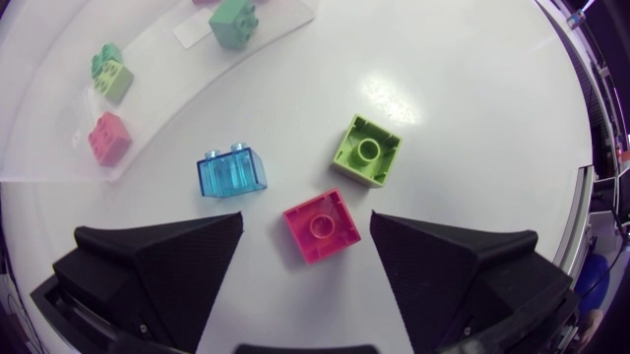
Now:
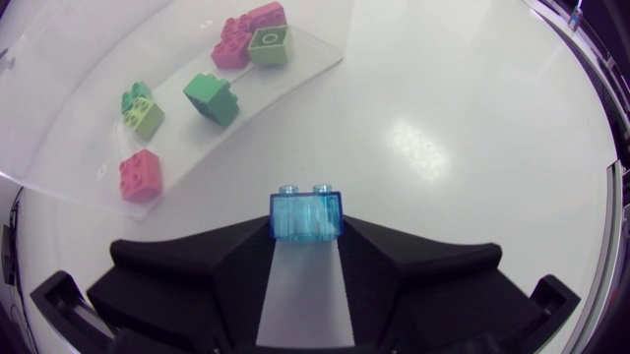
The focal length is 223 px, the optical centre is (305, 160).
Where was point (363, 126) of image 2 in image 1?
[327, 88]
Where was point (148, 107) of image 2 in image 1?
[117, 71]
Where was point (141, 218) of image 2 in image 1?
[116, 181]
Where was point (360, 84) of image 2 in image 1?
[329, 45]
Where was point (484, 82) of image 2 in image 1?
[461, 56]
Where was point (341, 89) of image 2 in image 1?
[308, 50]
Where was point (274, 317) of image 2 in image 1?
[239, 269]
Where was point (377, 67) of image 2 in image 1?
[349, 29]
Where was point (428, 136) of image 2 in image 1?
[392, 103]
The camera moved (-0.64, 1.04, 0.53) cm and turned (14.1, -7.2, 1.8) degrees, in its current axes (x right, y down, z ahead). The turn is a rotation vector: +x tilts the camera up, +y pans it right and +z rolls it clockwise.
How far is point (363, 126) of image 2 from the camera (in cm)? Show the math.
Match in image 1: (327, 88)
Lens distortion: small
Corrected for the turn = (327, 88) rotated by (-14.1, 7.2, -1.8) degrees = (353, 143)
Parallax in y = 143 − 126 = 17 px
Pixels from centre = 143 − 160 = -17 px
Depth = (focal length × move down − pixels from centre × move ahead) ÷ parallax = (223 × 1.04 − (-17) × 0.53) ÷ 17 = (231.92 − (-9.01)) ÷ 17 = 240.93 ÷ 17 = 14.2 cm
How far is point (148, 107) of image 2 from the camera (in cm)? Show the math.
Match in image 1: (117, 71)
Lens distortion: too large to triangulate
Depth ≈ 15.7 cm
